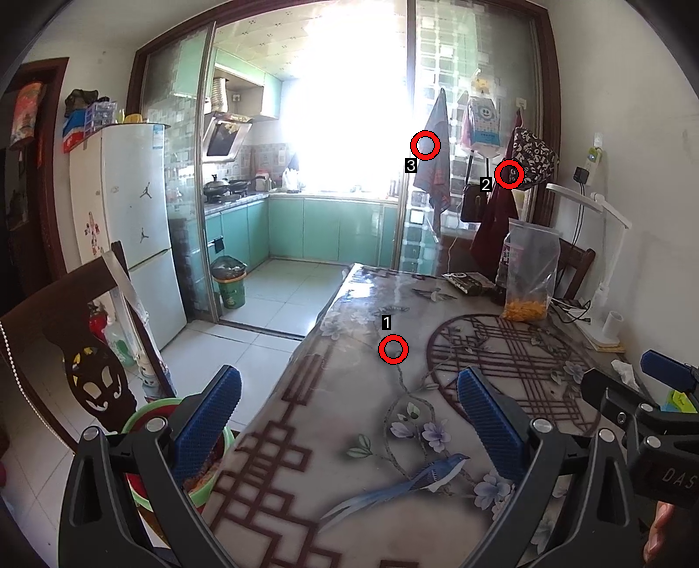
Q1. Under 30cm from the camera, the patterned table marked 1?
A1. No

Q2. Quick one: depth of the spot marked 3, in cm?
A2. Approximately 105.2cm.

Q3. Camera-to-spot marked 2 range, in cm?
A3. Approximately 93.1cm.

